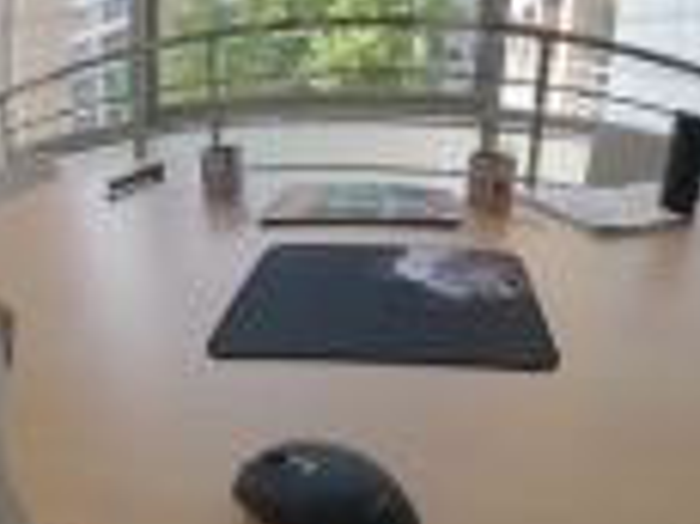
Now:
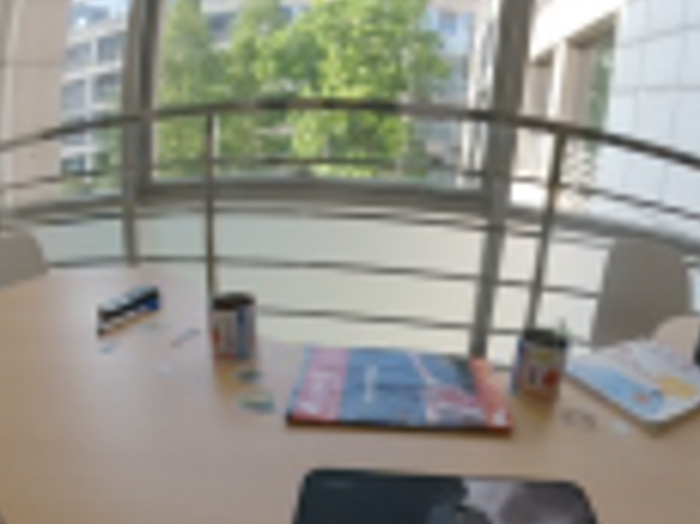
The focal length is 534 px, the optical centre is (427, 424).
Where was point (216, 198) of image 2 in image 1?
[222, 115]
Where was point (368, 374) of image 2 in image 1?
[337, 195]
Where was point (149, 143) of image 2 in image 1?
[156, 70]
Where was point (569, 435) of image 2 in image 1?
[515, 232]
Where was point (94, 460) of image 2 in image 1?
[93, 261]
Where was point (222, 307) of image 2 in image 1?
[212, 153]
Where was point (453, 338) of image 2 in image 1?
hidden
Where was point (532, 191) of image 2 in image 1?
[522, 93]
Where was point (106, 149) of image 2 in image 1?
[115, 80]
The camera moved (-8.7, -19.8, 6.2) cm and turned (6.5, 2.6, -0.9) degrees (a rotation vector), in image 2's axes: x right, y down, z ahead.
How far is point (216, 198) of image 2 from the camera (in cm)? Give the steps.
In image 1: (222, 115)
Lens distortion: too large to triangulate
Depth by eye ≈ 189.7 cm
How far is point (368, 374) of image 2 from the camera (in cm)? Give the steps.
In image 1: (337, 195)
Lens distortion: too large to triangulate
Depth by eye ≈ 73.5 cm
